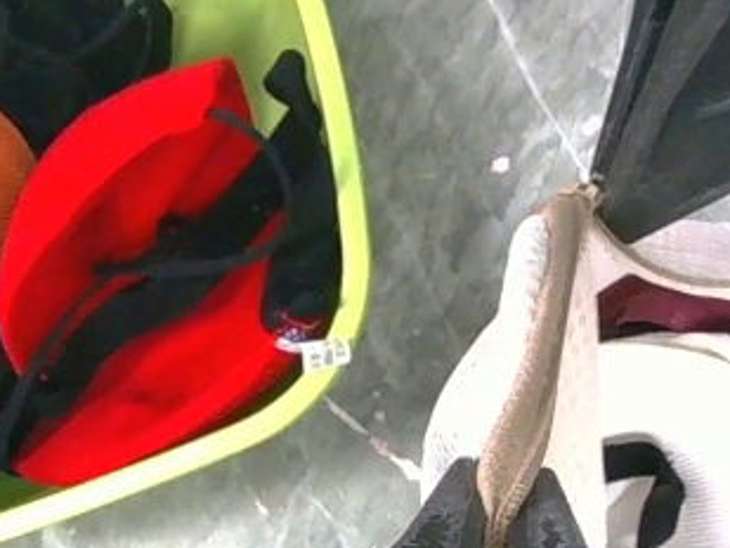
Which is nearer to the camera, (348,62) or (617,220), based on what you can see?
(617,220)

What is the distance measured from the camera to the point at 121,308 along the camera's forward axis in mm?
404

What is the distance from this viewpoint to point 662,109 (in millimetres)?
192

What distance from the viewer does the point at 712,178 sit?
8.22 inches

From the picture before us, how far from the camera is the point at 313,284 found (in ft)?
1.128

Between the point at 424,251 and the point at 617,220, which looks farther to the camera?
the point at 424,251

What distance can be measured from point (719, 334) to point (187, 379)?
7.98 inches

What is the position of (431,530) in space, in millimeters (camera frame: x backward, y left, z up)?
(-109, -7, -28)

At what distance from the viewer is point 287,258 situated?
0.353m

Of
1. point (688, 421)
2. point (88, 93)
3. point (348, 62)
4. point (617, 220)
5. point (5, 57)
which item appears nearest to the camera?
point (617, 220)

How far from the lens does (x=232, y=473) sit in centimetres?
41.6

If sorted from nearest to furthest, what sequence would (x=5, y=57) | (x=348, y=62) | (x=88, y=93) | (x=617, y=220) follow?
1. (x=617, y=220)
2. (x=5, y=57)
3. (x=88, y=93)
4. (x=348, y=62)

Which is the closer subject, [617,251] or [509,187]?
[617,251]

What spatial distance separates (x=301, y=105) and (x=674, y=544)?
0.189 meters

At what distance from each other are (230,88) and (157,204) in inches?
2.08

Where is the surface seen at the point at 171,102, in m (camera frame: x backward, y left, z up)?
(-0.324, 0.055, 0.050)

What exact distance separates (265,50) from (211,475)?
17.4 centimetres

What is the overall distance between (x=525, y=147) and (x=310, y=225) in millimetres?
108

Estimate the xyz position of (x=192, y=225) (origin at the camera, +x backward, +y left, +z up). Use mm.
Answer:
(-400, 61, 17)

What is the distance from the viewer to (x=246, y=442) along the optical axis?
0.334 metres

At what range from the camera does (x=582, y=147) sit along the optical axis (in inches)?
16.09

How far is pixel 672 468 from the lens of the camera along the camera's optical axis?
30.3cm

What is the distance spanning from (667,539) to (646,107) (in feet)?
0.550
